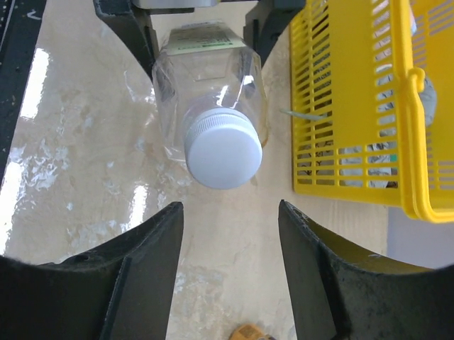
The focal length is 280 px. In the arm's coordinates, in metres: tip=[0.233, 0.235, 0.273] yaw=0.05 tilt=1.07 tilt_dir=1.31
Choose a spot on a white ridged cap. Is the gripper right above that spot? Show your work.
White ridged cap: at (222, 152)
Where the gripper would land: (136, 207)
Offset right in the image ≈ -0.009 m (as if seen from straight overhead; perspective puts the point's pixel right of the landing spot)
Offset up in the image ≈ 0.027 m
Image right, in the arm's axes = (cos(yaw), sin(yaw)) = (cos(0.05), sin(0.05)) = (0.999, 0.050)
Image up, in the arm's axes = (-sin(yaw), cos(yaw)) = (-0.050, 0.999)
Move = offset right · image right + offset up · image up = -0.009 · (0.999, 0.050) + 0.027 · (-0.050, 0.999) = (-0.010, 0.027) m
Target = tip + move = (0.233, 0.235) + (-0.010, 0.027) = (0.223, 0.262) m
Distance to move = √((-0.010)² + 0.027²) = 0.029 m
Lined up (within 0.02 m)? 0.029 ≥ 0.02, so no
